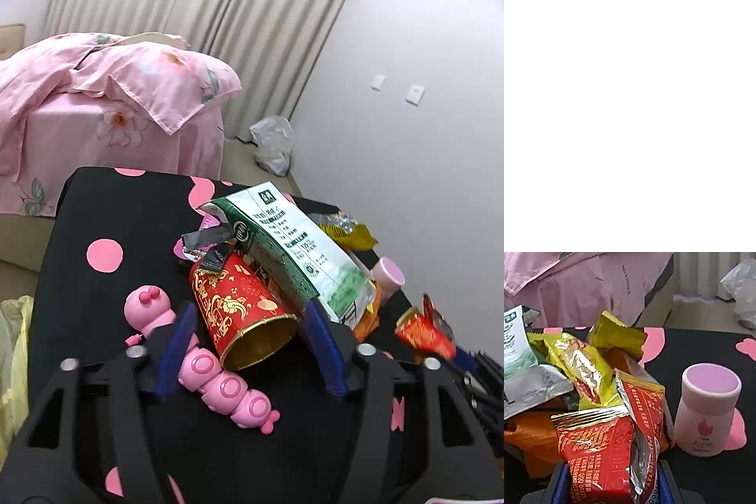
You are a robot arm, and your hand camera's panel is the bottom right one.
Prompt: Compute the depth of the red snack wrapper located at [606, 467] in camera coordinates.
Response: 0.114 meters

Prompt: What depth would a depth sensor at the camera report for the pink-capped bottle located at [708, 412]?
Response: 0.213 meters

Prompt: The pink-capped bottle located at [708, 412] length?
Response: 0.080 meters

